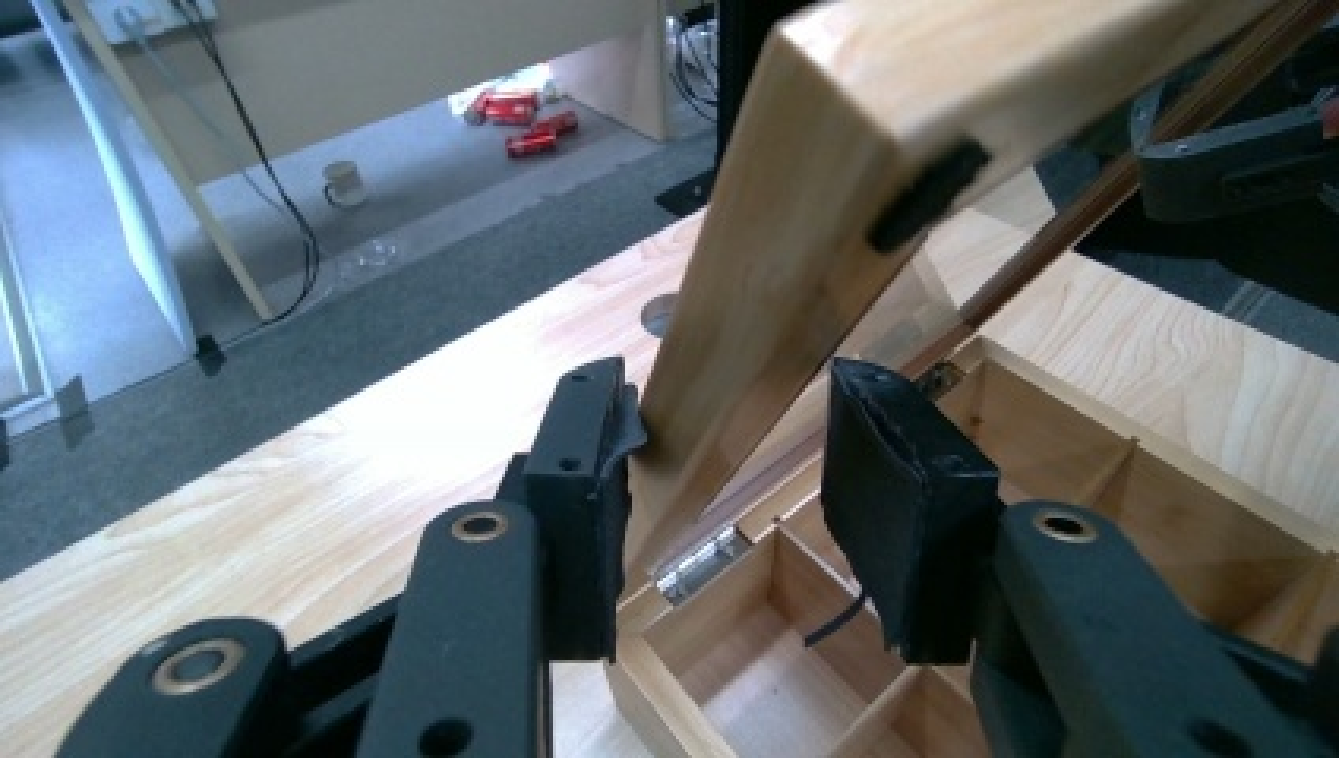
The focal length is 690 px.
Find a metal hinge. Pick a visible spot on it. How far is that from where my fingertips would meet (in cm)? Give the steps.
Where the fingertips would meet: at (727, 424), depth ~ 11.4 cm
Metal hinge: at (718, 554), depth ~ 25.9 cm
Forward = object depth - fingertip depth = 25.9 - 11.4 = 14.5 cm
Right of the fingertips ~ 0.9 cm
Down from the fingertips ~ 5.9 cm
Total distance = sqrt(forward**2 + right**2 + down**2) = sqrt(14.5**2 + 0.9**2 + 5.9**2) = 15.7 cm
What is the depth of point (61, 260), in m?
1.74
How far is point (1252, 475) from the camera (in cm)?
35.2
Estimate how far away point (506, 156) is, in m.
2.01
